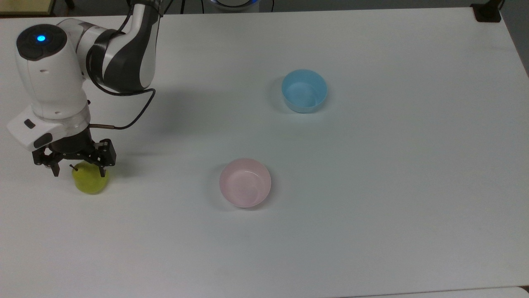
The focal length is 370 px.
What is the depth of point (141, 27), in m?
0.62
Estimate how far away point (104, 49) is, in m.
0.61
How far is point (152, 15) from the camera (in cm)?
63.0
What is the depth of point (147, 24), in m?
0.62
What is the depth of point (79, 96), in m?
0.62
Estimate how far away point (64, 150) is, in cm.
68.1
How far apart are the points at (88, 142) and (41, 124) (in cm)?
10.5
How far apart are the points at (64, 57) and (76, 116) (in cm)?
11.6
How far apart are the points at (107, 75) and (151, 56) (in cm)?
8.0
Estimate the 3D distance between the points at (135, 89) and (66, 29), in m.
0.14
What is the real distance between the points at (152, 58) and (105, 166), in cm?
27.5
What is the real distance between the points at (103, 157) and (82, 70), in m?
0.22
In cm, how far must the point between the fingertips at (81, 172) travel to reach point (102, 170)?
5.5
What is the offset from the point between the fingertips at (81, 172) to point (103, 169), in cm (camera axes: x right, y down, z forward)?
5.6, -0.9, -1.8
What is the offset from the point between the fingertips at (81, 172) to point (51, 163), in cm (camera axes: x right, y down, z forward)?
-3.2, -2.2, -5.6
